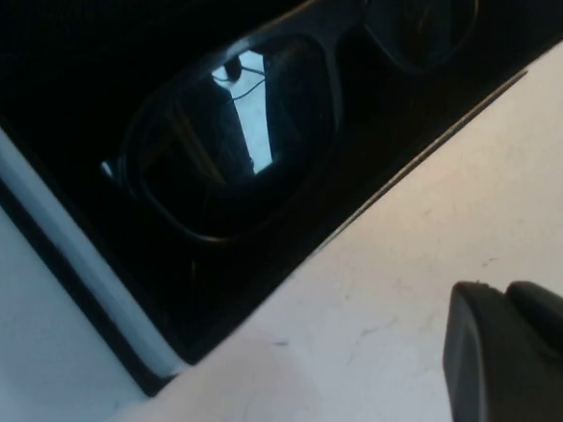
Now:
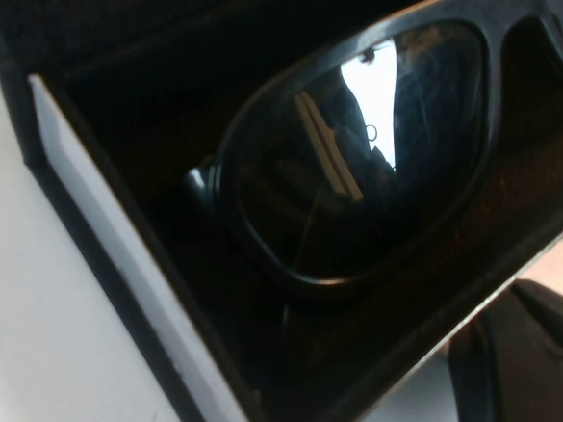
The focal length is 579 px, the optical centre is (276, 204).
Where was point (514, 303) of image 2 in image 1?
on the gripper
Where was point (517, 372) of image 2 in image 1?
on the gripper
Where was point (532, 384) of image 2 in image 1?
on the gripper
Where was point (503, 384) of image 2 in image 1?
on the gripper
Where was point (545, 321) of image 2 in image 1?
on the gripper
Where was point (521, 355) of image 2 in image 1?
on the gripper
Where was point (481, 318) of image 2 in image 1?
on the gripper
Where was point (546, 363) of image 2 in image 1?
on the gripper
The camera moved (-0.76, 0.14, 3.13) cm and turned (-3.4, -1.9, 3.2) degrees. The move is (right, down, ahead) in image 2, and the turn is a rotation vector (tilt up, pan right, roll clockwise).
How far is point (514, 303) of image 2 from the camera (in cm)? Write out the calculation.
In image 1: it moves with the camera, so can't triangulate
Depth: about 9.8 cm
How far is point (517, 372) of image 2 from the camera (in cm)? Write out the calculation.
In image 1: it moves with the camera, so can't triangulate
Depth: about 7.0 cm
